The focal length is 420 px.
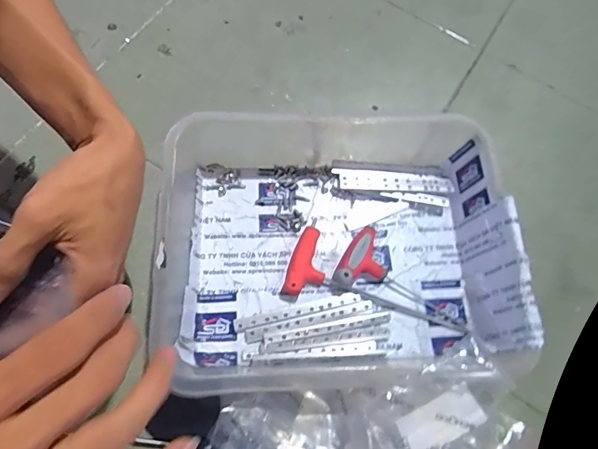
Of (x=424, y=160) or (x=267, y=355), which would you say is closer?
(x=267, y=355)

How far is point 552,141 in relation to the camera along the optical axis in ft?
1.646

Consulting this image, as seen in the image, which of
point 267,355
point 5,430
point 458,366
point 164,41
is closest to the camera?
point 5,430

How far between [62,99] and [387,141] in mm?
316

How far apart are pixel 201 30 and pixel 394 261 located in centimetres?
39.9

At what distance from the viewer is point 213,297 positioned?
437 mm

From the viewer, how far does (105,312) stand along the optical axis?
205 millimetres

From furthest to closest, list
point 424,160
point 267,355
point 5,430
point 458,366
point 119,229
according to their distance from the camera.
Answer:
point 424,160 > point 267,355 > point 458,366 > point 119,229 > point 5,430

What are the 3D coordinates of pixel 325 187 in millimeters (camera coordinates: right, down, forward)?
(31, -43, 487)

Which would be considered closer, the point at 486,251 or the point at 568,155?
the point at 486,251

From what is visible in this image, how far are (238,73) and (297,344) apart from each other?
1.154 feet

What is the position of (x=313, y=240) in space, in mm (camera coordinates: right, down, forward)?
(15, 17, 449)

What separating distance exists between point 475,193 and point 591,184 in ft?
0.502

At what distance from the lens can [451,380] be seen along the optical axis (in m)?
0.337

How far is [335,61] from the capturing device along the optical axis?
565mm

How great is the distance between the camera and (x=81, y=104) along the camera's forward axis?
27.9 cm

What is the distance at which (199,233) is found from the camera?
458 mm

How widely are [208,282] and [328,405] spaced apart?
0.563ft

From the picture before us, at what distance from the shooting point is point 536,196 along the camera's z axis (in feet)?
1.611

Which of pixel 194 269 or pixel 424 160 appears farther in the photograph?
pixel 424 160

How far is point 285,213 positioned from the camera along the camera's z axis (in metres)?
0.473

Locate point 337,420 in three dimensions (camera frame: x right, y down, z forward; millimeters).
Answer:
(35, 177, 376)

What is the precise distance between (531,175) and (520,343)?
8.92 inches
